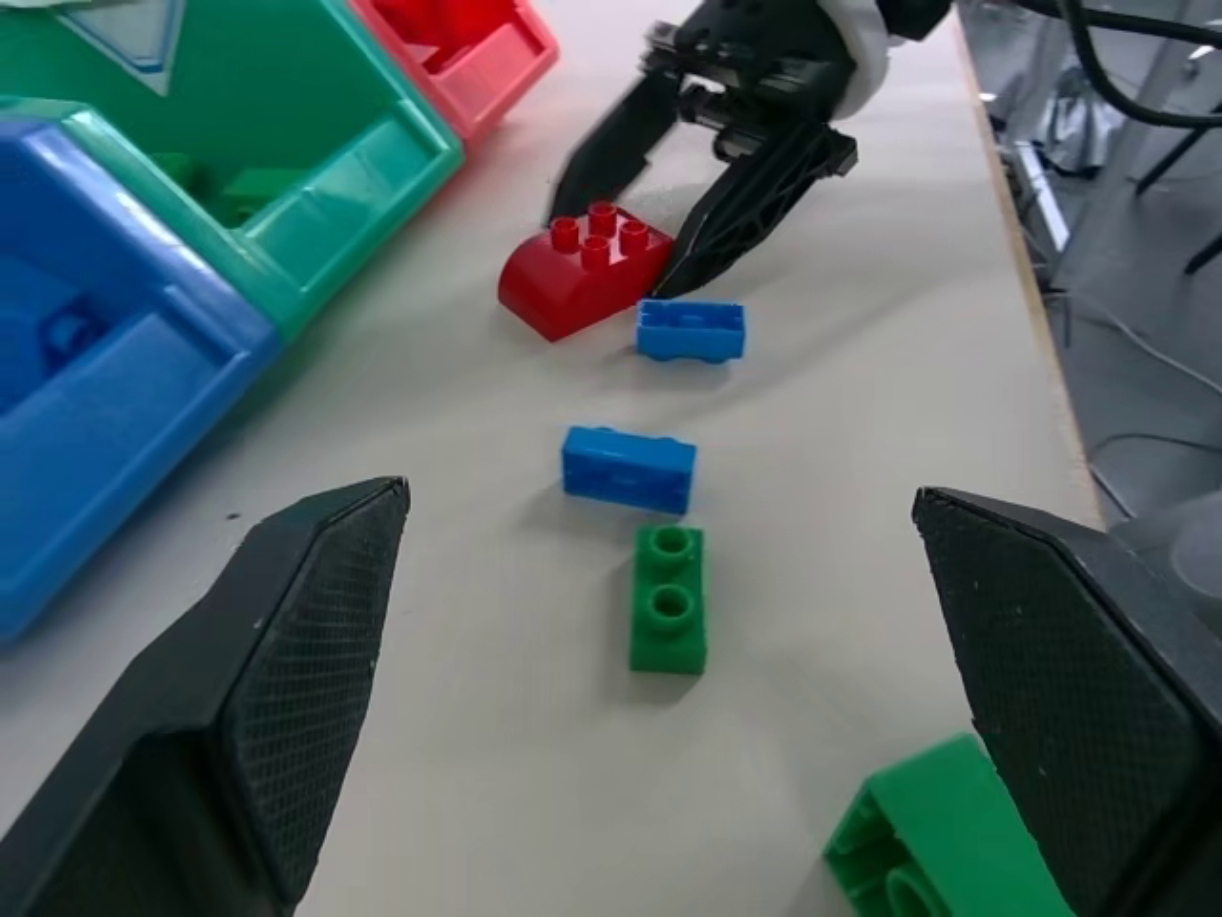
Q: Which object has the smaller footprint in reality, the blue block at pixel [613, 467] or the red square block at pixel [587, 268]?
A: blue block
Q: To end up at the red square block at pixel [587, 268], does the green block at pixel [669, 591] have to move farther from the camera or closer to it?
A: farther
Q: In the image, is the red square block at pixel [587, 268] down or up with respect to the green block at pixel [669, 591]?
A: up
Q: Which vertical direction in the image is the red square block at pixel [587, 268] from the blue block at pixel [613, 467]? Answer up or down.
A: up
